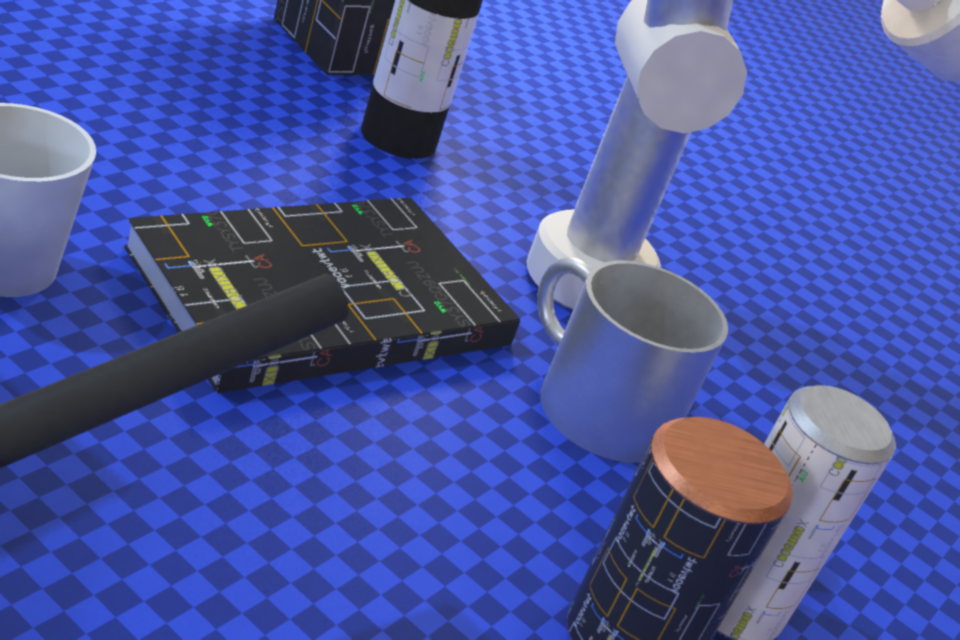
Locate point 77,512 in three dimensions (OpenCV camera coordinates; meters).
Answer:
(-0.186, 0.089, 0.595)

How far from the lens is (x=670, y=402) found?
72.5 cm

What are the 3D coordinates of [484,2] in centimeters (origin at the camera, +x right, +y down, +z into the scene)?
(0.4, -31.3, 127.4)

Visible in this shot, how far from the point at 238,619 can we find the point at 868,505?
0.402m

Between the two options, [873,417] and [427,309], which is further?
[427,309]

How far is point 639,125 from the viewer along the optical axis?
0.802 m

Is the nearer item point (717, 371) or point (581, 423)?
point (581, 423)

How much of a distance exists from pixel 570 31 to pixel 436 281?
55.6 centimetres

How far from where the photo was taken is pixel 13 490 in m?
0.595

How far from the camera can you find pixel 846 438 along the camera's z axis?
1.922ft

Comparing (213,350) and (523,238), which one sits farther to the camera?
(523,238)

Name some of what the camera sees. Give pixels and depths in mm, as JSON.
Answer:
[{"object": "mug", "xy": [618, 367], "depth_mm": 712}]

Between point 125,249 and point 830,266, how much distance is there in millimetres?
555

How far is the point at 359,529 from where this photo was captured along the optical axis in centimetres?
64.0

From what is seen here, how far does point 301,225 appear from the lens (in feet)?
2.656

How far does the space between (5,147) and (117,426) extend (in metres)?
0.181

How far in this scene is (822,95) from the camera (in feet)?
4.414

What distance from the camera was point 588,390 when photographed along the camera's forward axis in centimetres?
72.9
